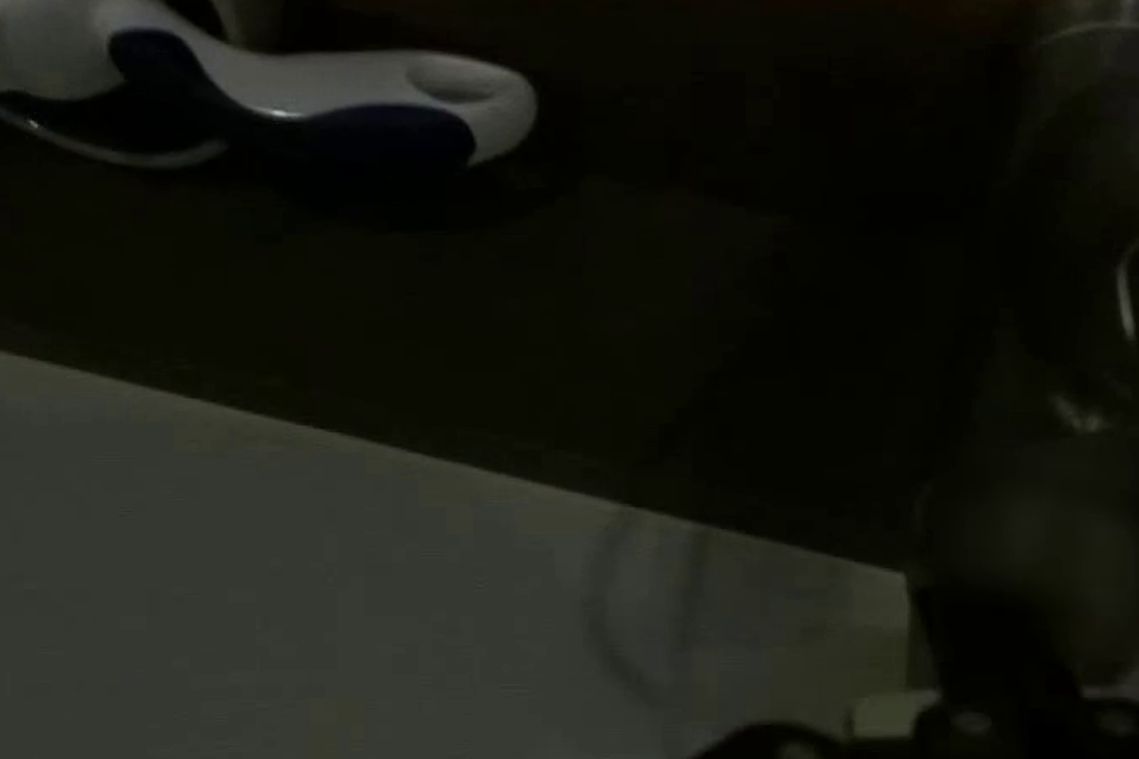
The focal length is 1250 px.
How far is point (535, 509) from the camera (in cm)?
36.8
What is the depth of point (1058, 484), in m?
0.234
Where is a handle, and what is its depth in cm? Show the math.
Location: (416, 111)
Endpoints: (295, 159), (316, 52)
Apparent span = sqrt((316 - 295)**2 + (159 - 52)**2) = 109 px
True span ~ 2.8 cm
Distance = focal length * true span / apparent span = 1250 * 2.8 / 109 = 32.1 cm
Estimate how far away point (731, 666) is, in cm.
35.1
